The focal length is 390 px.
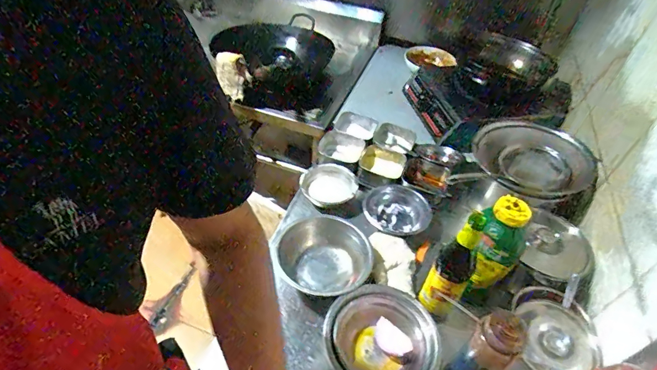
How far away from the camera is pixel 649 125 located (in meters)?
0.69

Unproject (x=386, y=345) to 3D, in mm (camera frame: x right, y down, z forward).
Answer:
(101, 276, 674)

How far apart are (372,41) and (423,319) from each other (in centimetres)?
135.7

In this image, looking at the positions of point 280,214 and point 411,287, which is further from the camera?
point 280,214

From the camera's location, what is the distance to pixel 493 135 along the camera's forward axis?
1.03 meters

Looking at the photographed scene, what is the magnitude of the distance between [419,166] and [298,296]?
1.613 ft

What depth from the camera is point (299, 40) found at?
1.61 metres

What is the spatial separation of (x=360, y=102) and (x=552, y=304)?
1069 mm

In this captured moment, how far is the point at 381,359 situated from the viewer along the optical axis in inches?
26.93

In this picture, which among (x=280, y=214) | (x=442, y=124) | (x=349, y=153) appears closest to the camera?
(x=280, y=214)

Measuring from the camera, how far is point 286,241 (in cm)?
82.7

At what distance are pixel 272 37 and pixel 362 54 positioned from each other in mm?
414

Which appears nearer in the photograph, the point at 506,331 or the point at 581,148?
the point at 506,331

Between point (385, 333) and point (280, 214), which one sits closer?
point (385, 333)

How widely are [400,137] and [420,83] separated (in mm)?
283

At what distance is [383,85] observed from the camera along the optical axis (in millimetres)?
1488

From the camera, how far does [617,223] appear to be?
70.2 cm

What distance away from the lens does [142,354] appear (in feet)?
1.42

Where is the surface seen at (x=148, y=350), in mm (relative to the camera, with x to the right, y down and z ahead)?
(-202, 185, 439)

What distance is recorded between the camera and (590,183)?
2.673ft

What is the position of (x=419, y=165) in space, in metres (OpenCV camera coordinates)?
(0.241, -0.052, 1.037)

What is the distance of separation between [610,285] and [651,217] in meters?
0.13

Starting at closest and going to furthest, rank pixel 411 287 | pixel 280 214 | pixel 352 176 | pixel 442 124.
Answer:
pixel 411 287 < pixel 280 214 < pixel 352 176 < pixel 442 124
